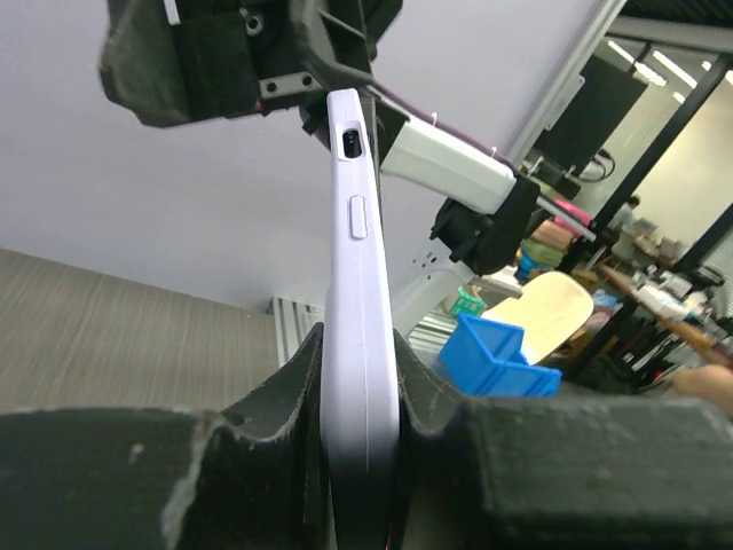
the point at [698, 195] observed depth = 161.4 in.
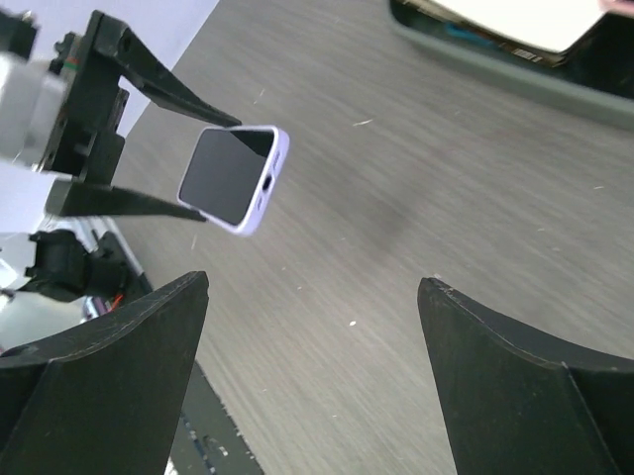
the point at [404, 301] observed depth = 15.5 in.
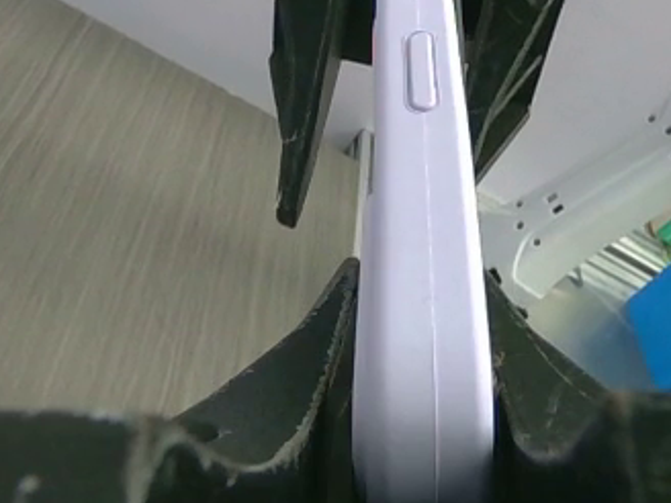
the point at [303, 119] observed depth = 8.9 in.
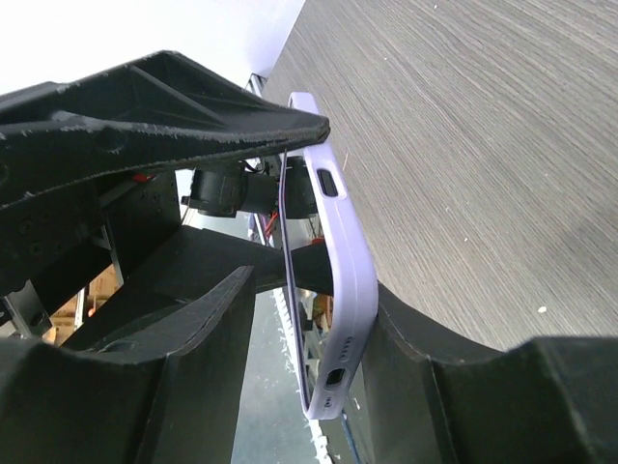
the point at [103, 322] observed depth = 6.6 in.
